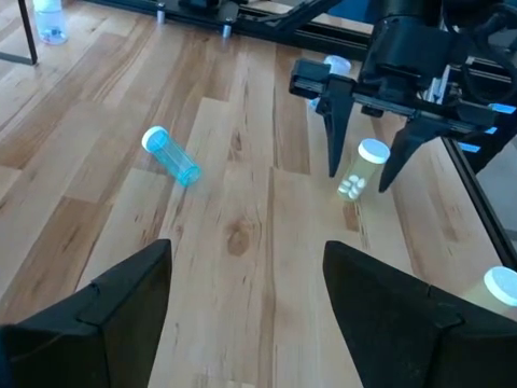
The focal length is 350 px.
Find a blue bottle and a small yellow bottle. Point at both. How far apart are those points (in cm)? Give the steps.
Blue bottle: pixel (159, 144), depth ~ 33.4 cm
Small yellow bottle: pixel (373, 150), depth ~ 30.9 cm
Offset across the image ~ 19.4 cm
Depth offset = 33.4 - 30.9 = 2.5 cm
Distance = sqrt(offset across the image**2 + depth offset**2) = sqrt(19.4**2 + 2.5**2) = 19.6 cm
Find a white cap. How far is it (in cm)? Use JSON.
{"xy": [506, 285], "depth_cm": 23.1}
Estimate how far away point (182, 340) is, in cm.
23.4
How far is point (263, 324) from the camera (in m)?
0.25
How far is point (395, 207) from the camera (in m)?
0.35
